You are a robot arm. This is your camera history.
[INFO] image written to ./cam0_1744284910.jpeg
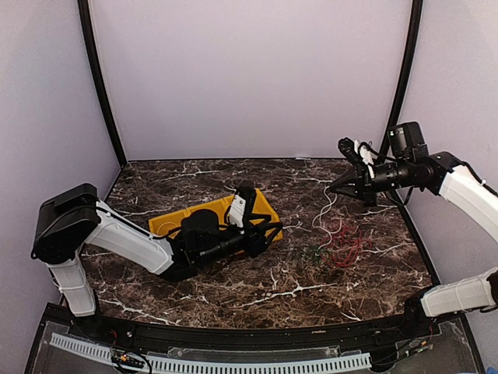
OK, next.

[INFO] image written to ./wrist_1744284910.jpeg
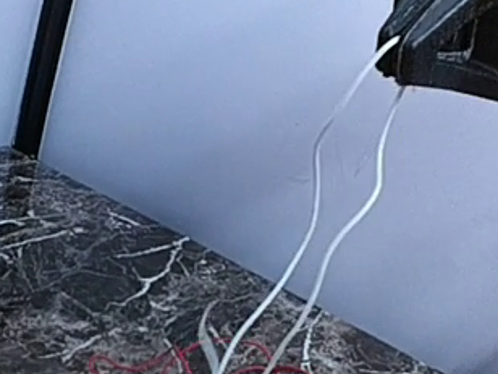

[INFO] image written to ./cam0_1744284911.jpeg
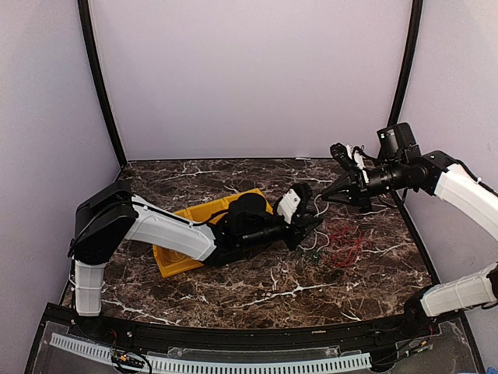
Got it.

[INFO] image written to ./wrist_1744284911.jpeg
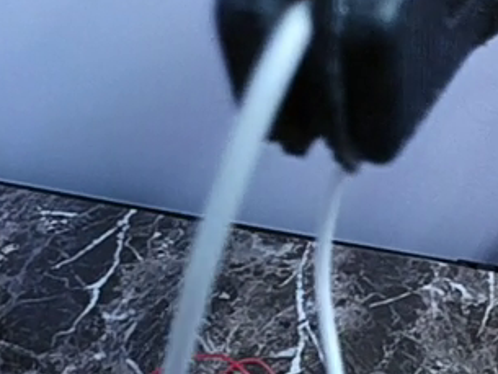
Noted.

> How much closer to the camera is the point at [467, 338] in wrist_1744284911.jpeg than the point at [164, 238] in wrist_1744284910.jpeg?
217 mm
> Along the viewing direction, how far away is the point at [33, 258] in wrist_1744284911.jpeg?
459 mm
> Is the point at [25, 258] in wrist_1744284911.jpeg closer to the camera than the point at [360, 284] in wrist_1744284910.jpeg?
yes
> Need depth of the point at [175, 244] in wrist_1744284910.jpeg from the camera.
604 mm
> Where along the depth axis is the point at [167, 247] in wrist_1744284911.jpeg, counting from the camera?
486 mm
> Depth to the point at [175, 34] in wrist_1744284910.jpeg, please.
683 mm
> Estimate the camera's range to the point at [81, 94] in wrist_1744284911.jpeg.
592 mm
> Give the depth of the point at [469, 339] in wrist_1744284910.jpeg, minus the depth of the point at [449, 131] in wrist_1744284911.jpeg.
97 mm
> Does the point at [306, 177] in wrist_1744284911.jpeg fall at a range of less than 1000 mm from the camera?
yes
